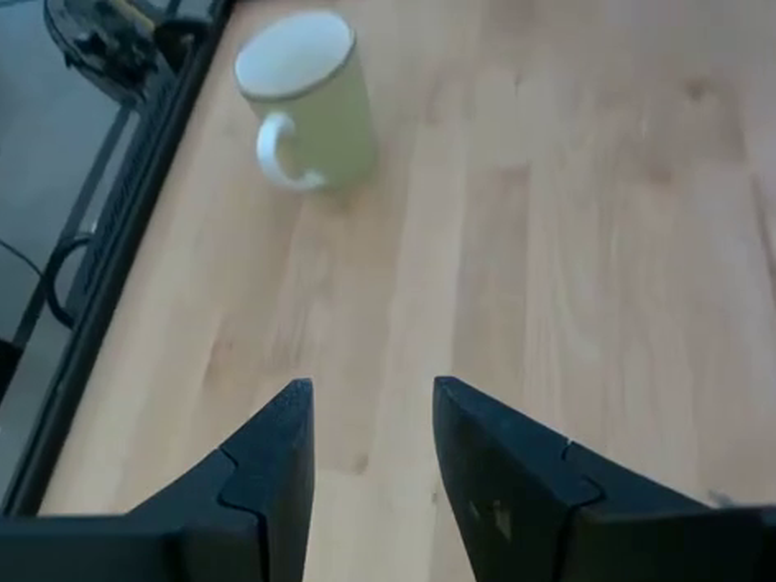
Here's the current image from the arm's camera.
Q1. How far away is the mug from the hand's fingertips?
A1. 31.4 centimeters

